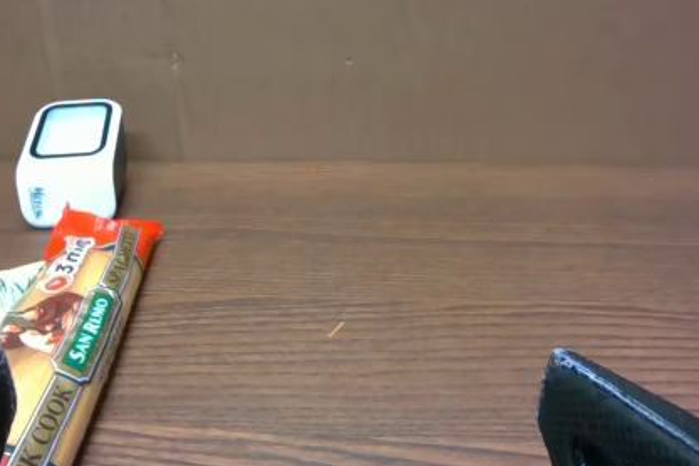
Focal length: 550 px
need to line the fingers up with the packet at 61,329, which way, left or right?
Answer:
left
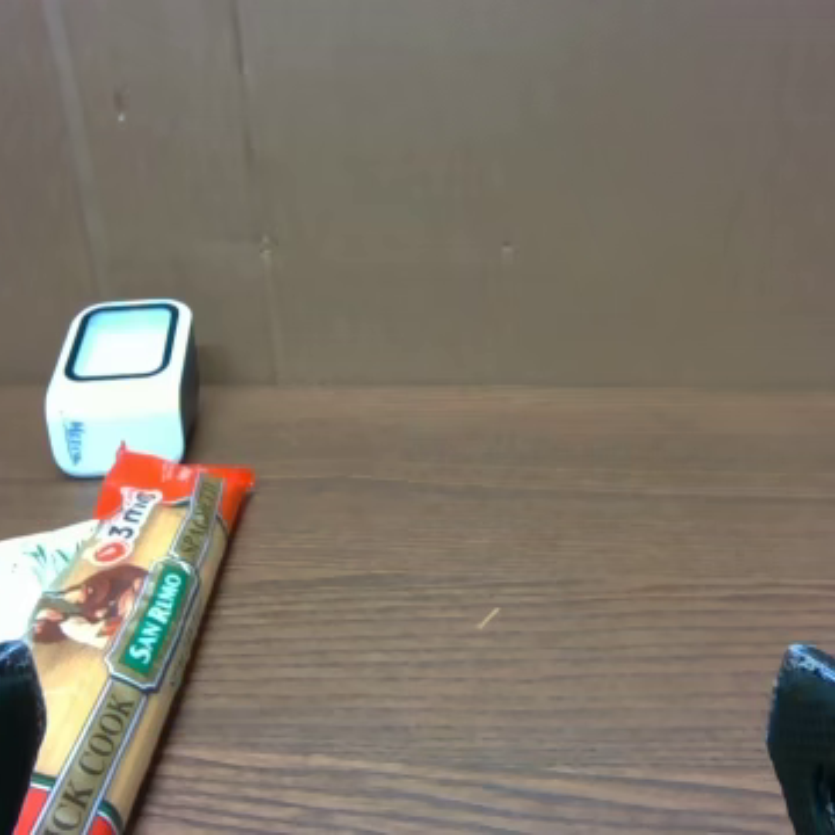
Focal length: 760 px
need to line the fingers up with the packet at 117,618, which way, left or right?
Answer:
left
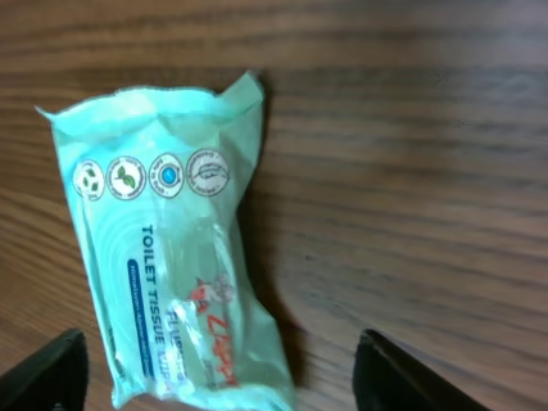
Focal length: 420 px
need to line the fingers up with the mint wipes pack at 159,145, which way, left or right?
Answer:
left
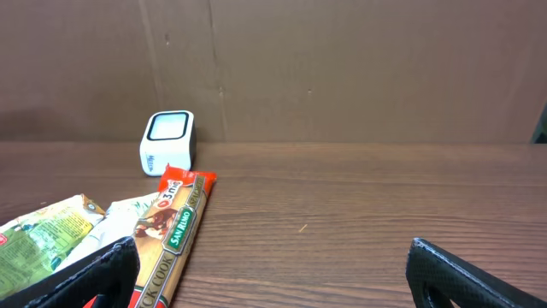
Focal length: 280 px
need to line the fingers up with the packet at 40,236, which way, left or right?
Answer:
left
